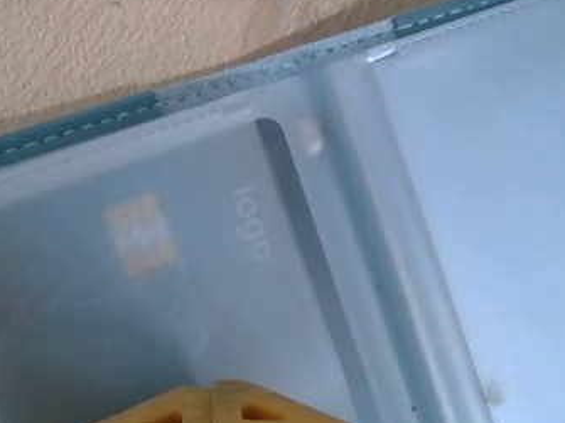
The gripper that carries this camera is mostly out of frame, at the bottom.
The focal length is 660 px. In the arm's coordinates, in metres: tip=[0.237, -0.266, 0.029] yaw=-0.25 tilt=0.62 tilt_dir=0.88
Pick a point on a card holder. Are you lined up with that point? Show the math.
Card holder: at (451, 226)
Going straight down, the gripper lands at: (181, 389)
Error right in the picture ≈ 0.042 m
Error up in the picture ≈ 0.027 m
Picture right, in the arm's axes = (cos(yaw), sin(yaw)) = (cos(-0.25), sin(-0.25)) = (0.969, -0.247)
Picture up, in the arm's axes = (-sin(yaw), cos(yaw)) = (0.247, 0.969)
Move = error right × picture right + error up × picture up = 0.042 × (0.969, -0.247) + 0.027 × (0.247, 0.969) = (0.047, 0.016) m
Target = tip + move = (0.237, -0.266) + (0.047, 0.016) = (0.284, -0.250) m
Length of the move = √(0.047² + 0.016²) = 0.050 m
Lined up (within 0.02 m)? 0.050 ≥ 0.02, so no
